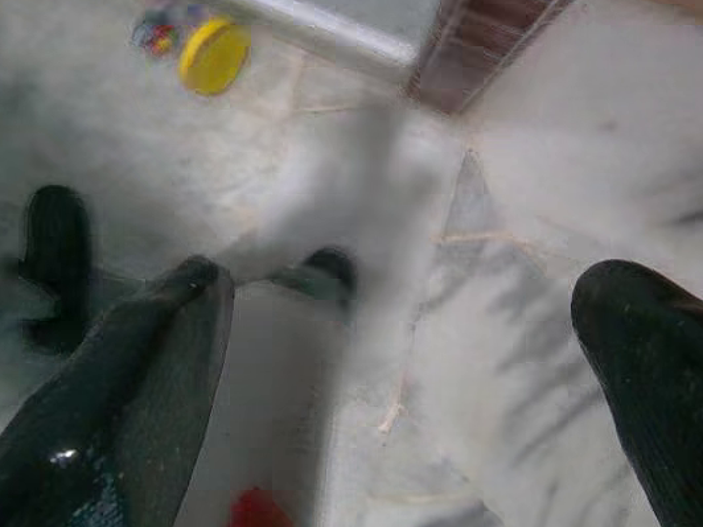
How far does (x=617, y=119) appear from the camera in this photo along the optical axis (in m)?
0.608

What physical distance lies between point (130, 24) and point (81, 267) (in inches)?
11.02

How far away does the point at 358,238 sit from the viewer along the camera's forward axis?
0.618 meters

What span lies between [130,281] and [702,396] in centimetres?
63.4

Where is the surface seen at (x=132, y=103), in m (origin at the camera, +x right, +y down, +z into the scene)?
(-0.248, -0.182, 0.607)

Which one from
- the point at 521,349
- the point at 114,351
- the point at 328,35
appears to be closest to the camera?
the point at 114,351

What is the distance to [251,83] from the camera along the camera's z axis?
60.4 cm

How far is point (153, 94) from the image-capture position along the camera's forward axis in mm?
606

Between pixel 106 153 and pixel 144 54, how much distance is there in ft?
0.394

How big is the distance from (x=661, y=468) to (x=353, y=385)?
0.564m

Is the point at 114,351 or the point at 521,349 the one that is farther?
the point at 521,349

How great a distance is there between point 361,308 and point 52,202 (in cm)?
36.7

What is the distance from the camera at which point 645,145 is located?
61.2 centimetres

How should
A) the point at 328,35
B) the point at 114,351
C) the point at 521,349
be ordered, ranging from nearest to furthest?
1. the point at 114,351
2. the point at 328,35
3. the point at 521,349

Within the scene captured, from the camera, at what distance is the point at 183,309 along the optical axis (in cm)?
7.6

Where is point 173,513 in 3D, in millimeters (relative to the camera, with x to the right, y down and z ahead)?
(-25, 36, 78)

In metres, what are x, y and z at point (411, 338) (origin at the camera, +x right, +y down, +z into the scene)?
(0.069, 0.087, 0.625)

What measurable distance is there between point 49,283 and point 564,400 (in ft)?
1.963

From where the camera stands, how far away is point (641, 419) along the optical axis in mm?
81

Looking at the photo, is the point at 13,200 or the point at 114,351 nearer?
the point at 114,351

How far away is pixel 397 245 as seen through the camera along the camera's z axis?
0.619 meters

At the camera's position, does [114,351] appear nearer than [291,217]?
Yes

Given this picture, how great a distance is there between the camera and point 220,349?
0.098m
